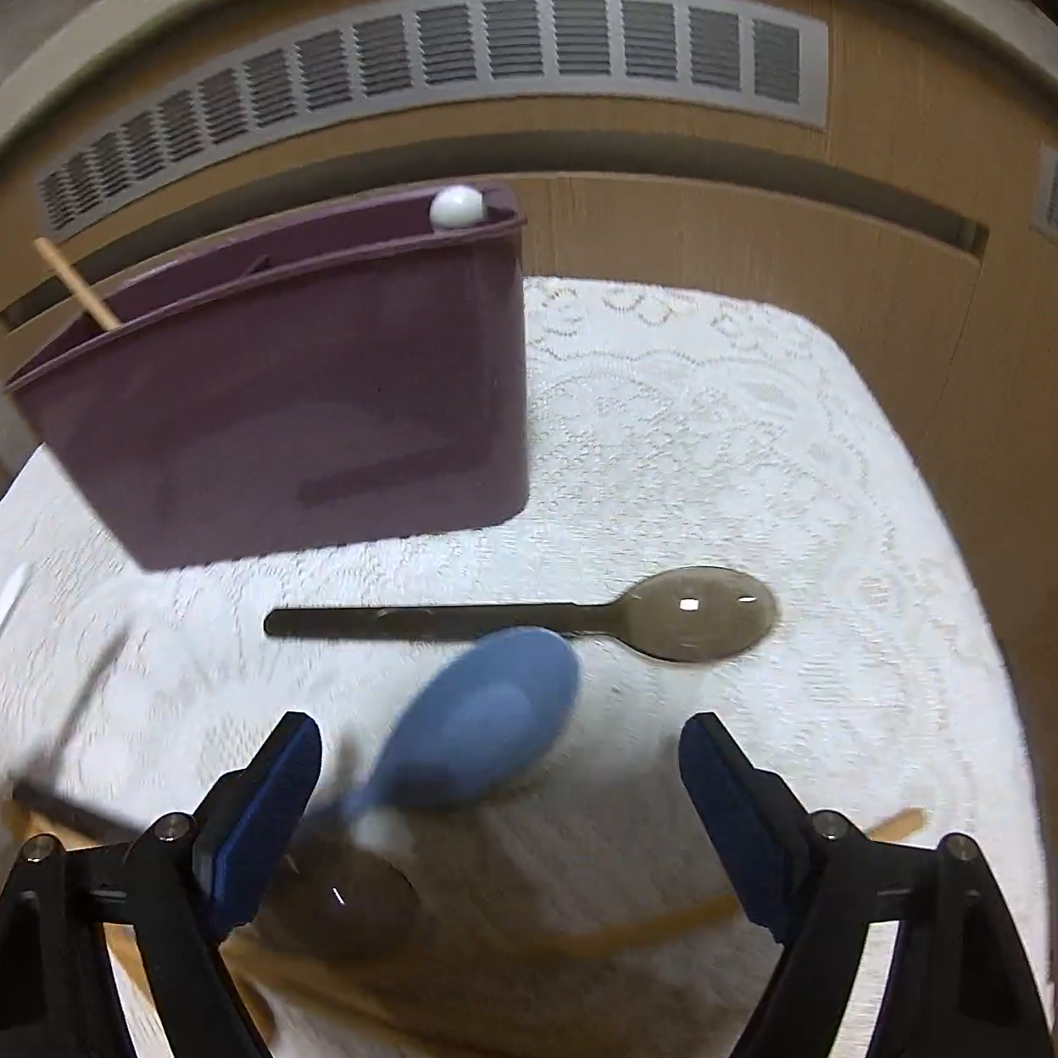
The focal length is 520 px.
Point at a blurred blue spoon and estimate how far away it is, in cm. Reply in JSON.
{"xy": [478, 721], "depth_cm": 13.2}
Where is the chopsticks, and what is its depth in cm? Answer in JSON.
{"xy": [631, 933], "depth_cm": 10.5}
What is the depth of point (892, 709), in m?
0.129
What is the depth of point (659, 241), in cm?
26.9
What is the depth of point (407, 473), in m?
0.169
